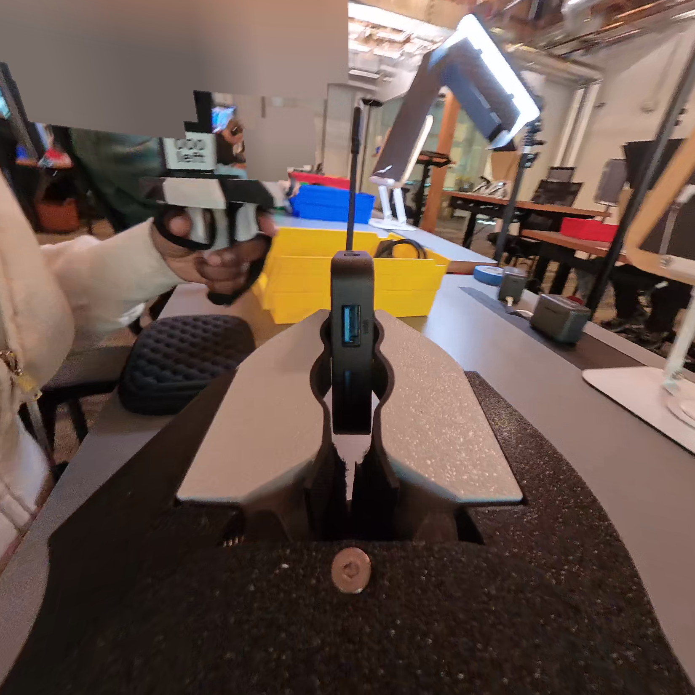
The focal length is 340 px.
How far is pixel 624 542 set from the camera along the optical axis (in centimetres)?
23.7

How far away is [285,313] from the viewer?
1.586ft

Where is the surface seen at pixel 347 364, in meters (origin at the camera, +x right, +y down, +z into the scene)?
(0.000, 0.005, 0.108)

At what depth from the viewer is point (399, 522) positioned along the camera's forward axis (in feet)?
0.758

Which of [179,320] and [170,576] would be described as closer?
[170,576]

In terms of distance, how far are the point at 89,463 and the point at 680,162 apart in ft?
2.206

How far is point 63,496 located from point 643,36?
264.87 inches

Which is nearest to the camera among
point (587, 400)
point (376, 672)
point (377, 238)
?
point (376, 672)

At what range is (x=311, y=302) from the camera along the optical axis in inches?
19.11

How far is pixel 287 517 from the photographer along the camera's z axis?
0.238 ft

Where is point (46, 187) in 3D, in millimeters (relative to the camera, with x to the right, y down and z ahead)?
(-2808, -1507, 3213)

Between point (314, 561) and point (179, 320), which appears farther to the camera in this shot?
point (179, 320)

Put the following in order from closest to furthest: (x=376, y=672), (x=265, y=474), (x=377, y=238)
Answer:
(x=376, y=672)
(x=265, y=474)
(x=377, y=238)

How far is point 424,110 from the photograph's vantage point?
107.1 cm

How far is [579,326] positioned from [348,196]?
91.7 cm

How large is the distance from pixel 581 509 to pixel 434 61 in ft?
3.729

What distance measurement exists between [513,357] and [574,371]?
0.264 ft

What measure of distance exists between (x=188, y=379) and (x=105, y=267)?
0.403 ft

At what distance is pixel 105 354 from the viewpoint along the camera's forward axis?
1.402 ft

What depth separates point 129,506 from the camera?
2.53 inches

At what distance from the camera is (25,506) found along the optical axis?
0.227 m

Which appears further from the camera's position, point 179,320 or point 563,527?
point 179,320

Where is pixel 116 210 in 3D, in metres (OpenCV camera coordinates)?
(-0.554, -0.333, 0.824)
